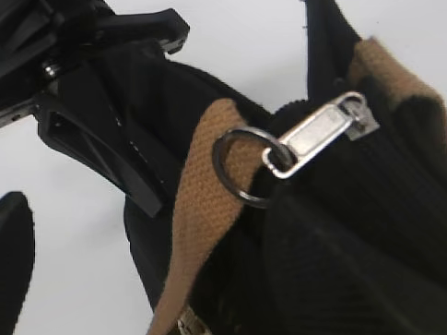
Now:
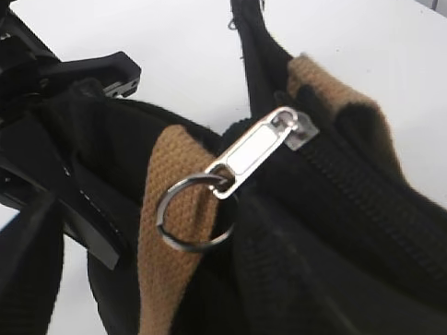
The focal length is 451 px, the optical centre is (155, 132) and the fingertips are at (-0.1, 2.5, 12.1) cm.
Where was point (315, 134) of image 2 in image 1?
[376, 127]
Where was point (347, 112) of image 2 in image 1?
[409, 103]
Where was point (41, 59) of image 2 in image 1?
[101, 11]
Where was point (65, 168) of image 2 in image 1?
[118, 119]
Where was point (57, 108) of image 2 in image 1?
[114, 62]
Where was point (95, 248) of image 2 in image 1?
[136, 195]
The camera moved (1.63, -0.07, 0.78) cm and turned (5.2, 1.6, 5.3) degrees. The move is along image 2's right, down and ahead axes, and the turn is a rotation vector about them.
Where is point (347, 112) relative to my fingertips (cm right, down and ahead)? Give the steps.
Same point in image 1: (409, 103)
Lens distortion: small
Corrected for the turn = (409, 103) rotated by (-5.2, -1.6, -5.3) degrees = (390, 122)
Shift in x = 390 - 347 = 43 px
Pixels from centre = 390 - 155 = 235 px
Depth = (focal length * move right - pixels from centre * move ahead) / shift = (451 * 1.63 - 235 * 0.78) / 43 = (735.13 - 183.3) / 43 = 551.83 / 43 = 12.8 cm
Right of the camera = (x - centre x) * depth / focal length = (347 - 155) * 12.8 / 451 = 5.4 cm
Down from the camera = (y - centre y) * depth / focal length = (112 - 132) * 12.8 / 451 = -0.6 cm
From the fingertips = (right, down, depth) - fingertips = (5.4, -0.6, 12.8) - (-0.1, 2.5, 12.1) = (5.5, -3.1, 0.7) cm
Between the fingers? no
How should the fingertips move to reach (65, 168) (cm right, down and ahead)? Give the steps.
Same point in image 1: (118, 119)
Lens distortion: small
Corrected for the turn = (118, 119) rotated by (-5.2, -1.6, -5.3) degrees = (106, 164)
Shift in x = 106 - 65 = 41 px
Pixels from centre = 106 - 155 = -49 px
Depth = (focal length * move right - pixels from centre * move ahead) / shift = (451 * 1.63 - (-49) * 0.78) / 41 = (735.13 - (-38.22)) / 41 = 773.35 / 41 = 18.9 cm
Right of the camera = (x - centre x) * depth / focal length = (65 - 155) * 18.9 / 451 = -3.8 cm
Down from the camera = (y - centre y) * depth / focal length = (168 - 132) * 18.9 / 451 = 1.5 cm
From the fingertips = (right, down, depth) - fingertips = (-3.8, 1.5, 18.9) - (-0.1, 2.5, 12.1) = (-3.7, -1.0, 6.8) cm
Between the fingers? no
